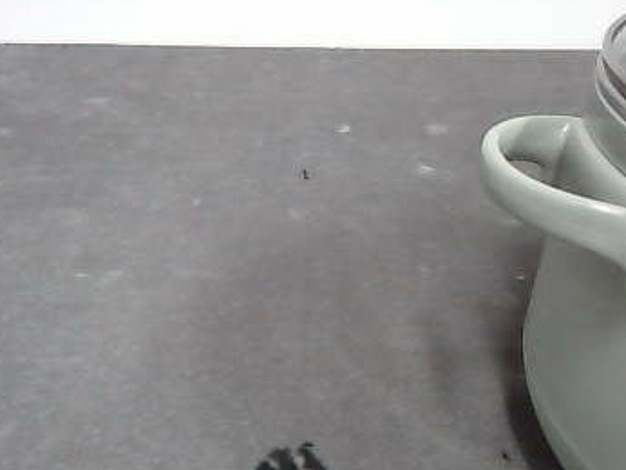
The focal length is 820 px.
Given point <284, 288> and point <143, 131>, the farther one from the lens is point <143, 131>.
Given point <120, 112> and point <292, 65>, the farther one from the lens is point <292, 65>.
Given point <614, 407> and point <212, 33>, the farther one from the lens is point <212, 33>.
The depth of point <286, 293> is 39.2 centimeters.
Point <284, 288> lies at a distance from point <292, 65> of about 35.4 centimeters.
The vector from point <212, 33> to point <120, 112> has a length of 18.2 centimeters.
